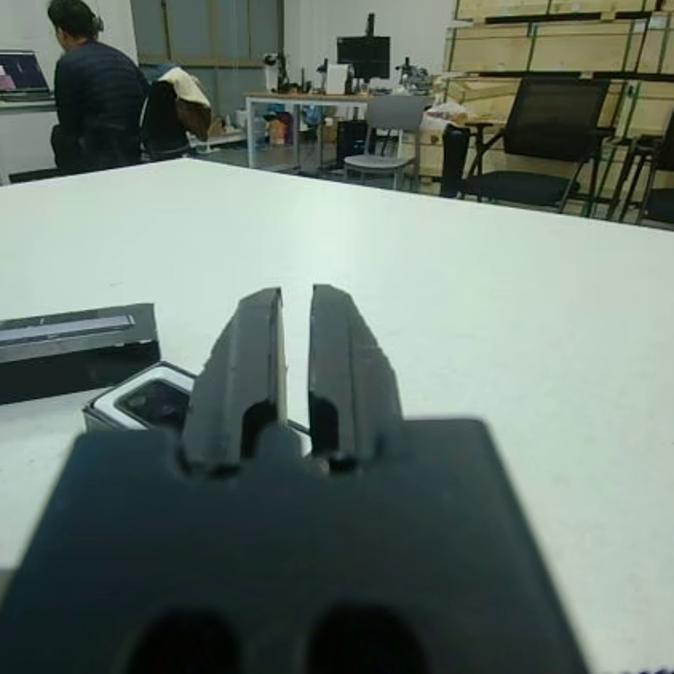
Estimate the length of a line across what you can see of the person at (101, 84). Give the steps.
Physical size ≈ 41.9 cm
Opposite edges: (55, 86), (147, 84)
Size in the image = √((147 − 55)² + (86 − 84)²) = 92 px
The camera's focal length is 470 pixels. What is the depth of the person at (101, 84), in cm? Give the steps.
Depth = focal length × physical size ÷ size in the image = 470 × 41.9 ÷ 92 = 214.1 cm
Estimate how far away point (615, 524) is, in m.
0.190
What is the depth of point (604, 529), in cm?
18.8
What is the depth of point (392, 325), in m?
0.340
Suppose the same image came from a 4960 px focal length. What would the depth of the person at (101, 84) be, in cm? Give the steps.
Depth = focal length × physical size ÷ size in the image = 4960 × 41.9 ÷ 92 = 2259.0 cm
